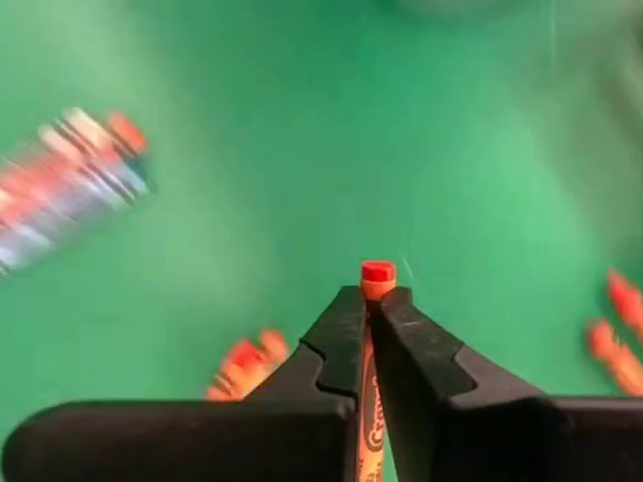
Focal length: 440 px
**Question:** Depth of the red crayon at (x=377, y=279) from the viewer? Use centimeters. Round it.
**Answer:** 10 centimeters.

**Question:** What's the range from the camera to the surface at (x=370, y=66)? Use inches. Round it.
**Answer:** 8 inches.

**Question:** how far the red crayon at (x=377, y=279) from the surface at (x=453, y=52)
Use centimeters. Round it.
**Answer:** 16 centimeters.

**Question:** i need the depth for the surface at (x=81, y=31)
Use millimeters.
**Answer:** 209 millimeters.

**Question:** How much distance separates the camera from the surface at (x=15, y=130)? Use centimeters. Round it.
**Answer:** 20 centimeters.

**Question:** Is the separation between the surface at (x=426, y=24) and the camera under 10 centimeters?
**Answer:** No.

